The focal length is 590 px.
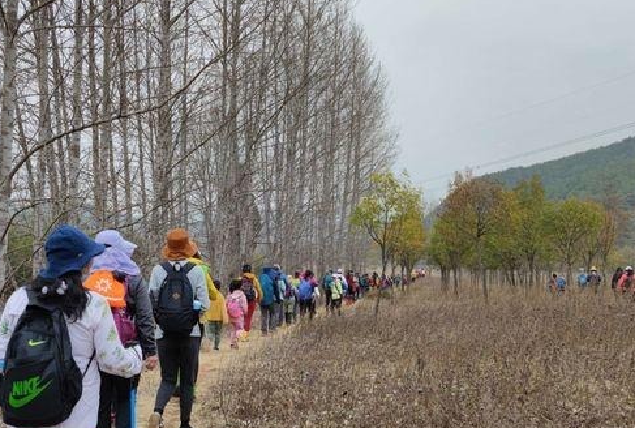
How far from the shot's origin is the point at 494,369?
24.3 feet

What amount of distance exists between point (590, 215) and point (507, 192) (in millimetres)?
5203

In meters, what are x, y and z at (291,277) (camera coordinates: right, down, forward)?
(-0.89, 2.11, 19.65)

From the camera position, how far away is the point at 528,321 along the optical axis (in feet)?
35.6

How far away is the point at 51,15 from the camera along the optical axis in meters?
6.21

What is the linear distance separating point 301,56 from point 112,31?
11335 mm

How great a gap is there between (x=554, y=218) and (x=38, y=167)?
27.5m

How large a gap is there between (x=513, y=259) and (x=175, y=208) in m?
25.6

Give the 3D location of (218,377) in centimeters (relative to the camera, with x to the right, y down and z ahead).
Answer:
(-136, 224, 794)

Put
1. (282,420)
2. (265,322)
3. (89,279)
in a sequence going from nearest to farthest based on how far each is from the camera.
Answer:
(89,279) → (282,420) → (265,322)

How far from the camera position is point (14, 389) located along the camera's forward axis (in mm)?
2343

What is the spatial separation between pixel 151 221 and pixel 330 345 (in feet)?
11.8

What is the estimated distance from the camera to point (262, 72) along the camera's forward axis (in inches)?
411

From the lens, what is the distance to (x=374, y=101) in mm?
30623

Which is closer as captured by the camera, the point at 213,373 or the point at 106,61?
the point at 106,61

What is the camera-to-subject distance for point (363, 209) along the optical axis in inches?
723

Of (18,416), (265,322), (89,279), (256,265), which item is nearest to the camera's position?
(18,416)

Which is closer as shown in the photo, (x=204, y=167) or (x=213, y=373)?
(x=213, y=373)

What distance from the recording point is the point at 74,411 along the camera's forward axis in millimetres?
2487

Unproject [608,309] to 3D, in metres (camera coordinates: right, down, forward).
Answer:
(5.72, 1.91, 12.28)

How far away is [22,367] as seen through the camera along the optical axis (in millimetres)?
2347

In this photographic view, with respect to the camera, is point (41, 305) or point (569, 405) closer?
point (41, 305)

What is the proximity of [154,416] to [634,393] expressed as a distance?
4.99m
